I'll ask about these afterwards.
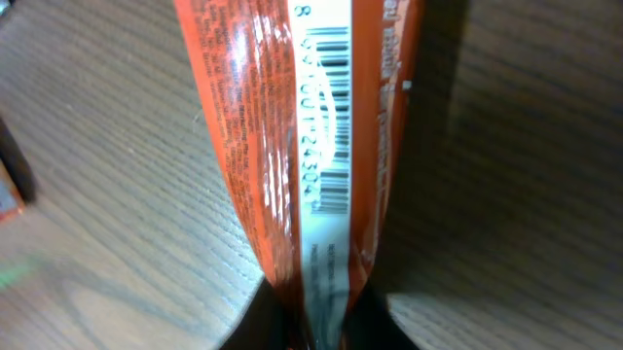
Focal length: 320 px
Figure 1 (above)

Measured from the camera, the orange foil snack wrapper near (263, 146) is 6.5 centimeters away.
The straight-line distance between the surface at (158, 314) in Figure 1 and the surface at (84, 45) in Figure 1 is 10.9 centimeters.
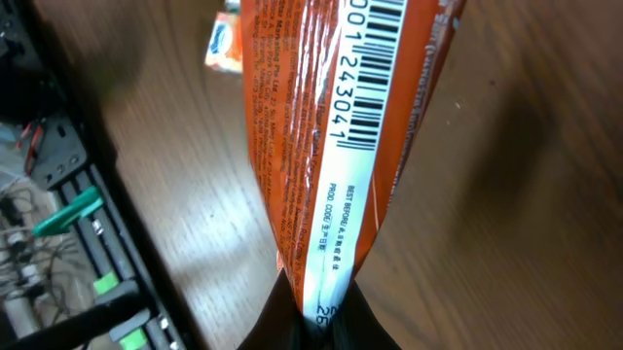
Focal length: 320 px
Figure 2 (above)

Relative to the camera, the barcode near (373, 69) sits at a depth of 5.6 centimeters.
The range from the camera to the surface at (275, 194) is 7.1 centimeters.
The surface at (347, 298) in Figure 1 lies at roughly 6.7 centimeters from the camera.
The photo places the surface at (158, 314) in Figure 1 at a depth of 13.6 centimeters.
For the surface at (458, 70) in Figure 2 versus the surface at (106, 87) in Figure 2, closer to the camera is the surface at (458, 70) in Figure 2.
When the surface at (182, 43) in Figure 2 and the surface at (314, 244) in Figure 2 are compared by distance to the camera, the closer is the surface at (314, 244) in Figure 2.
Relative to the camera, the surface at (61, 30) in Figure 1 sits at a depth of 10.4 centimeters.
